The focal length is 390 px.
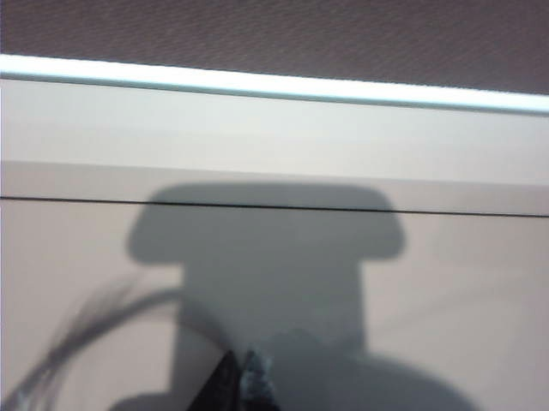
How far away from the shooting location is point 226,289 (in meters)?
0.124

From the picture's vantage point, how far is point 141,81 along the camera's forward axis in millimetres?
148

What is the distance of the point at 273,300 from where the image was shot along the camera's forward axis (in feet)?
0.407

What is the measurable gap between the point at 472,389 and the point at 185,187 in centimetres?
11.3

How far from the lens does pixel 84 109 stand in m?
0.144

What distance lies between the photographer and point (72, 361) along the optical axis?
0.110 metres

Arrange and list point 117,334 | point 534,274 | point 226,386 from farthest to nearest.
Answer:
point 534,274 > point 117,334 > point 226,386

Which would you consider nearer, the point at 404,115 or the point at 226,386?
the point at 226,386

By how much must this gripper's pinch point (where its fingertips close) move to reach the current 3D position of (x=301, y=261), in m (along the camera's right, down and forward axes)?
(0.016, -0.018, 0.035)

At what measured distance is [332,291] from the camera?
128 mm

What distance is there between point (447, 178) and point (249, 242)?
0.268 ft

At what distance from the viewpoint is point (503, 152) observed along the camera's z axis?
0.161 m

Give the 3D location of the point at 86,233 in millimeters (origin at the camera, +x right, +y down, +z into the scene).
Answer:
(-62, 9, 126)

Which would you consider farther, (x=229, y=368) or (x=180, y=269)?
(x=180, y=269)

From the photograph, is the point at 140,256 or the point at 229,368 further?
the point at 140,256

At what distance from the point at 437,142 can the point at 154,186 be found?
0.111 metres

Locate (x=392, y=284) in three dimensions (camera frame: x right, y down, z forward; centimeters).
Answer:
(3.8, 2.7, 13.2)

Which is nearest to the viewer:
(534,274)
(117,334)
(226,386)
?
(226,386)

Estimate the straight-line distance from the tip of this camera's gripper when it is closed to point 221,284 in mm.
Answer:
32

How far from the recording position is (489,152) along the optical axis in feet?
0.525

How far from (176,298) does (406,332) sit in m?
0.074

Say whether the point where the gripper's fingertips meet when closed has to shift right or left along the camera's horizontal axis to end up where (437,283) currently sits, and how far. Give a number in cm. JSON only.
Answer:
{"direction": "right", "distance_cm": 6.3}

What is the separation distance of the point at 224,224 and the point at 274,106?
5.4 cm

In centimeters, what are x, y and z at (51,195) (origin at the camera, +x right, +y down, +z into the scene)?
(-7.5, -0.3, 12.9)

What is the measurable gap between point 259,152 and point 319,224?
0.035 m

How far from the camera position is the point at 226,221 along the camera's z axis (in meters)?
0.133
